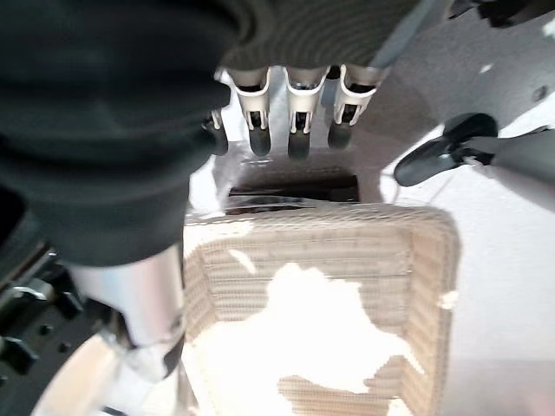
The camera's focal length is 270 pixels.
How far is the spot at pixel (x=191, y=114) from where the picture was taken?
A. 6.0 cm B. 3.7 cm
A.
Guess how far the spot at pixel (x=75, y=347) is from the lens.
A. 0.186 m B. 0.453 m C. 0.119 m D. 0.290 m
A.
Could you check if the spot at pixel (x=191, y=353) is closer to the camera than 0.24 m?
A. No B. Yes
A.
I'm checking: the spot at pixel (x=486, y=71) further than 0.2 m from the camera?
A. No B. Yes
B.
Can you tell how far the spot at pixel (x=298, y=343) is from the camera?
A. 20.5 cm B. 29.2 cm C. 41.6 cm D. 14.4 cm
C.
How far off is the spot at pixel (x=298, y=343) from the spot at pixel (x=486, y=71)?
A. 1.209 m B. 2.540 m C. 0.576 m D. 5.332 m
C.
